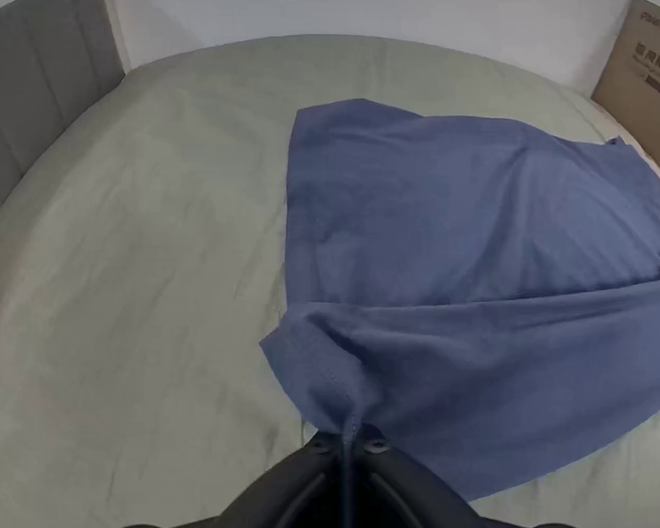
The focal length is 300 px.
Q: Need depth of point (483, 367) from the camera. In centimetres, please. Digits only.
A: 15.2
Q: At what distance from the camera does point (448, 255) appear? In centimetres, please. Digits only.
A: 20.7
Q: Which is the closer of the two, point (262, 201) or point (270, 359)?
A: point (270, 359)
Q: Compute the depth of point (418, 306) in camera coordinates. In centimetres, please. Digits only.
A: 17.5
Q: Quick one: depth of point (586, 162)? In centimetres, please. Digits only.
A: 30.3
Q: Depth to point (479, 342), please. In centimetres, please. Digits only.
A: 16.2
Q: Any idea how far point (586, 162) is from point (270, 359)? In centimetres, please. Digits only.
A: 46.5
